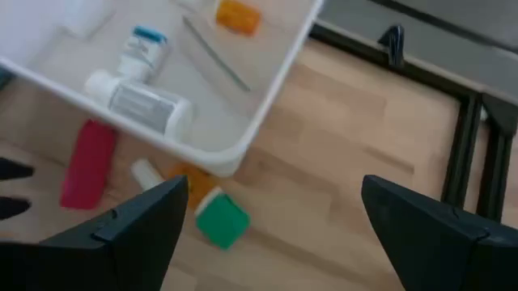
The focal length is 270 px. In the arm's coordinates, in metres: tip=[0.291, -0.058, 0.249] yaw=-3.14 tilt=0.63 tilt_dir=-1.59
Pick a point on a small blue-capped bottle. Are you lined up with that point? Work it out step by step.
Small blue-capped bottle: at (142, 44)
Going straight down, the gripper lands at: (262, 211)
Gap right in the image ~ -0.174 m
Gap up in the image ~ 0.230 m
Image right, in the arm's axes = (cos(yaw), sin(yaw)) = (cos(-3.14), sin(-3.14)) = (-1.000, -0.002)
Image up, in the arm's axes = (-sin(yaw), cos(yaw)) = (0.002, -1.000)
Move = gap right * image right + gap up * image up = -0.174 * (-1.000, -0.002) + 0.230 * (0.002, -1.000) = (0.174, -0.230) m
Target = tip + move = (0.291, -0.058) + (0.174, -0.230) = (0.465, -0.288) m
Distance to move = sqrt(0.174**2 + (-0.230)**2) = 0.288 m
Lined up (within 0.02 m)? 0.288 >= 0.02, so no
